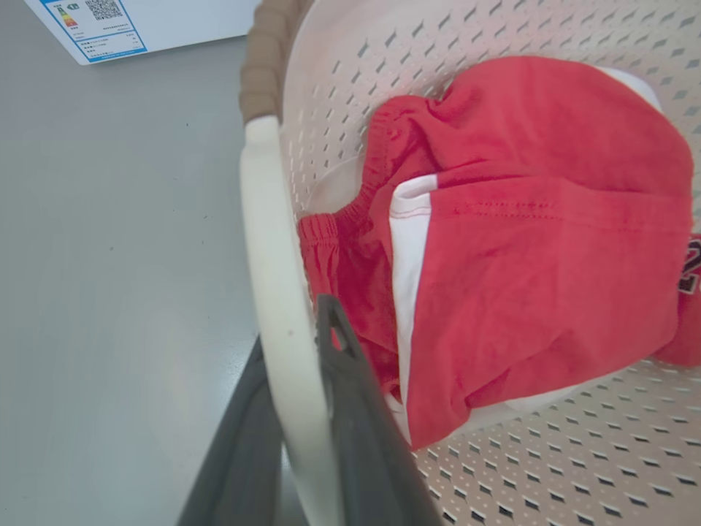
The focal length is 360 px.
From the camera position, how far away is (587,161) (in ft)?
0.625

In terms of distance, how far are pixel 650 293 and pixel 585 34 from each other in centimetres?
13.4

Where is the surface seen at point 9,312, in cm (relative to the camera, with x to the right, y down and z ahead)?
(-22.0, 3.3, 20.5)

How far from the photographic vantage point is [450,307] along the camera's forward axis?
0.541 feet

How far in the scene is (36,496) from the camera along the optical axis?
0.675ft

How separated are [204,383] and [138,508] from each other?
9.2 cm

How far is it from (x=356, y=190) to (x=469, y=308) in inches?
3.66

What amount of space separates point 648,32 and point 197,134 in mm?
262

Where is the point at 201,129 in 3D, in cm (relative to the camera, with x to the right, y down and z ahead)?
(-9.9, -8.9, 22.6)

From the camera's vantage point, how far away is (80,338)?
21.3cm

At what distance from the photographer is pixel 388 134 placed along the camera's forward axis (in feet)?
0.600

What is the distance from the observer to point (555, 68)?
189 mm

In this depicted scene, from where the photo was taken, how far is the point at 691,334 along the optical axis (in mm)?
212

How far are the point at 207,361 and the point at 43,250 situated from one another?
0.130 meters

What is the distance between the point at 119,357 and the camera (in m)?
0.217

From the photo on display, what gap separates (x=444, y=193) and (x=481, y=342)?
69 mm

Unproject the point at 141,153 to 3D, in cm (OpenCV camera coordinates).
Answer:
(-13.8, -7.2, 22.0)

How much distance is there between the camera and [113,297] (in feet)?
0.712
